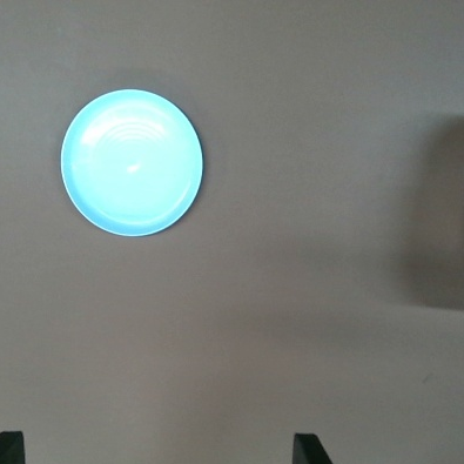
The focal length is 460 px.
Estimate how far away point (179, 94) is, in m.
0.587
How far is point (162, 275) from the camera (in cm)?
64.6
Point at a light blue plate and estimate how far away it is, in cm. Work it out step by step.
Pixel: (132, 163)
Edge pixels: (80, 111), (182, 214)
Span in pixels = √((182 − 80)² + (214 − 111)²) = 145 px
Physical span ≈ 18.5 cm
Depth = focal length × physical span / span in pixels = 460 × 18.5 / 145 = 58.7 cm
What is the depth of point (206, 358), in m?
0.674
